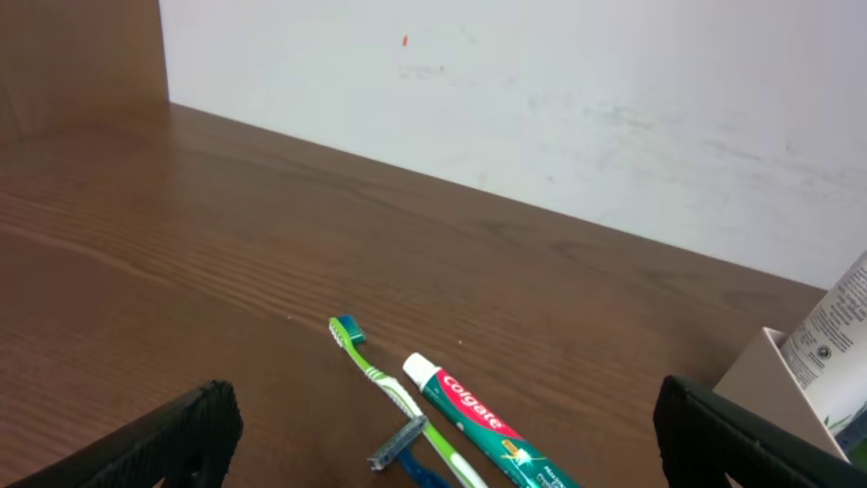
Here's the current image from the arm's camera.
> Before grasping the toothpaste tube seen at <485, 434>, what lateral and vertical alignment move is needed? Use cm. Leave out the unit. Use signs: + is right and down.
+3.0, +15.1
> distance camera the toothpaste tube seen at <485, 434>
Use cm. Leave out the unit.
26.9
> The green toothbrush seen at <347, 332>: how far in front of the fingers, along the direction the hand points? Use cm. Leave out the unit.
19.4
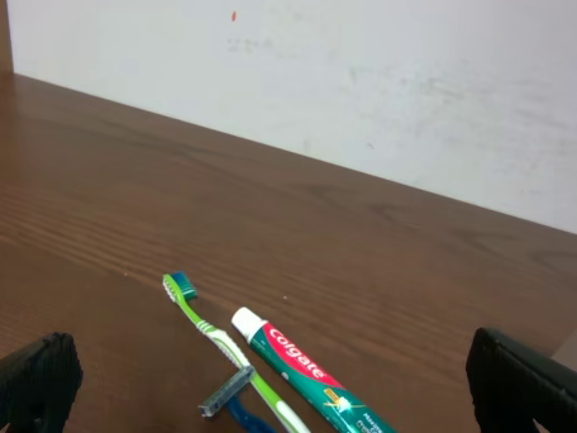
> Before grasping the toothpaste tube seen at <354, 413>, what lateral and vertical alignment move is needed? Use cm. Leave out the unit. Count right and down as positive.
+5.8, +16.0
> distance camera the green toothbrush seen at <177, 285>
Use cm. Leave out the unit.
32.8
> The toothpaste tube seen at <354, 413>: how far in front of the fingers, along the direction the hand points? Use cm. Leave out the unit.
10.4
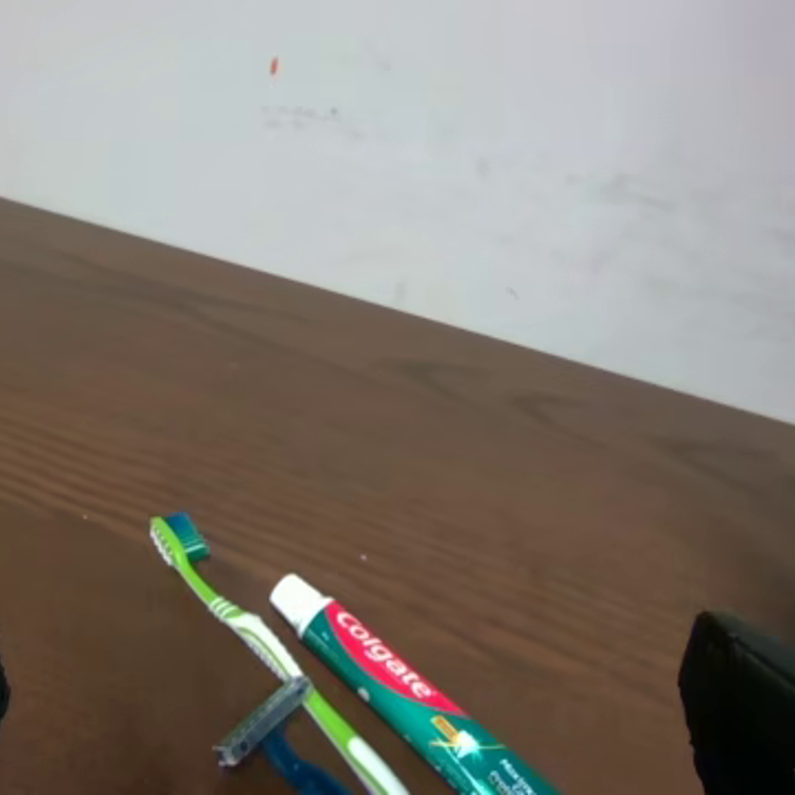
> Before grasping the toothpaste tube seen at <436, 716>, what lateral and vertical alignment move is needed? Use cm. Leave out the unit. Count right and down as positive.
+4.1, +15.2
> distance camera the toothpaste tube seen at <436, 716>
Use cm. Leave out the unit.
26.7
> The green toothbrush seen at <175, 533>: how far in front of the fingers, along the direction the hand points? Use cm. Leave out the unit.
19.8
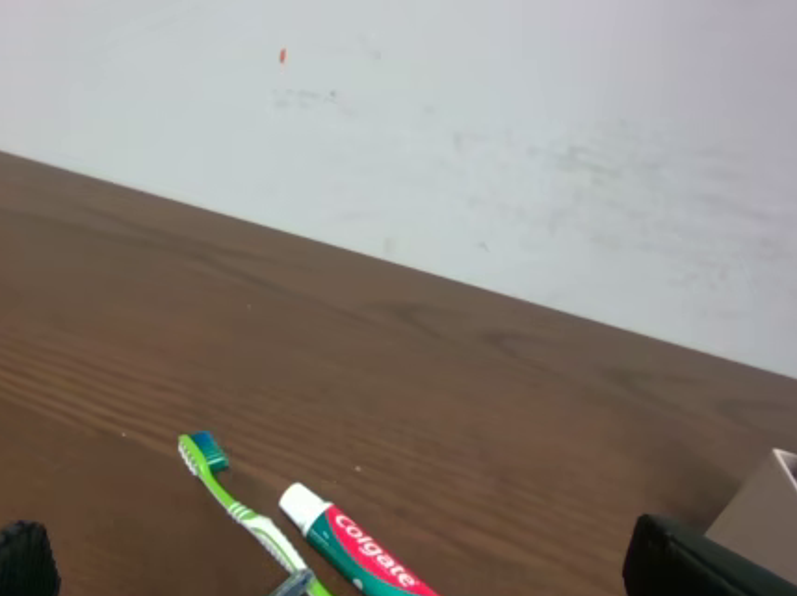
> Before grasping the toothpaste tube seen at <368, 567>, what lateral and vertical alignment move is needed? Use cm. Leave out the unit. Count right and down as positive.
+2.0, +14.4
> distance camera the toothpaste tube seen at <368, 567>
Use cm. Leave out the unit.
27.6
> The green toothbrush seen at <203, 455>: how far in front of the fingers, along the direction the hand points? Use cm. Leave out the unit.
19.4
